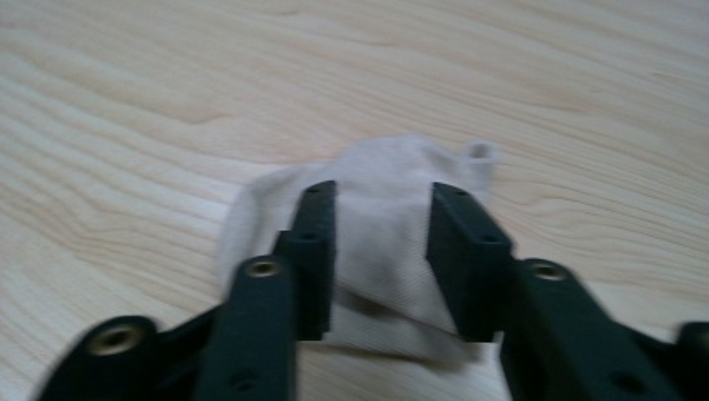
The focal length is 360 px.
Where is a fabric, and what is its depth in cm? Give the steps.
Position in the image: (390, 311)
Edge pixels: (340, 345), (365, 140)
Apparent size = √((365 − 340)² + (345 − 140)²) = 207 px
Physical size ≈ 7.2 cm
Depth = focal length × physical size ÷ apparent size = 360 × 7.2 ÷ 207 = 12.5 cm
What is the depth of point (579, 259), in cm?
14.7
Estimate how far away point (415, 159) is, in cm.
12.8
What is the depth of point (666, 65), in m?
0.23
